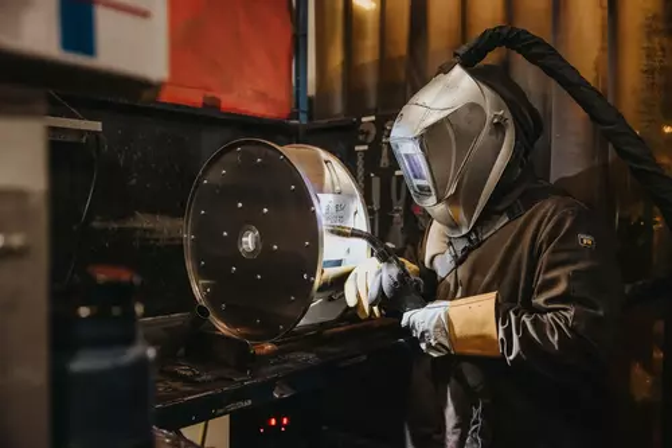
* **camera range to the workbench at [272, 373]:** 1.82 m
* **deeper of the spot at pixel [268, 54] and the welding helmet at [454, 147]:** the spot at pixel [268, 54]
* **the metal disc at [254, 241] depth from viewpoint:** 1.88 m
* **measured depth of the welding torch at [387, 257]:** 1.89 m
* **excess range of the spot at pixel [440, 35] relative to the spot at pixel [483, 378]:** 0.36 m
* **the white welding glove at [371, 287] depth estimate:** 1.90 m
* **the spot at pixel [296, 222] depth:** 1.84 m
